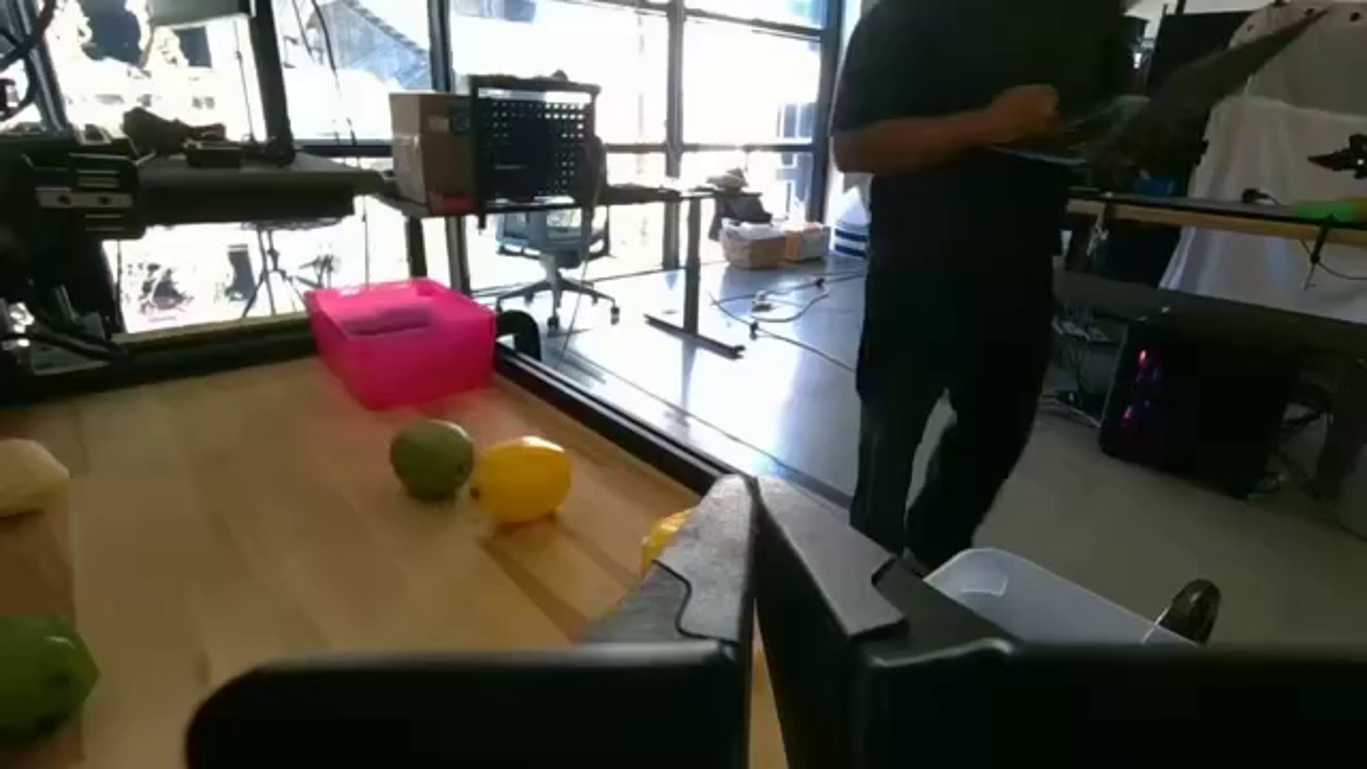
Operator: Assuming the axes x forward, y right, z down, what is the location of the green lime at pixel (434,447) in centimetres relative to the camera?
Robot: (43.6, -16.6, 3.8)
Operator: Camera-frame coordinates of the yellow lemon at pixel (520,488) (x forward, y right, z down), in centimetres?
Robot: (40.5, -10.4, 5.9)
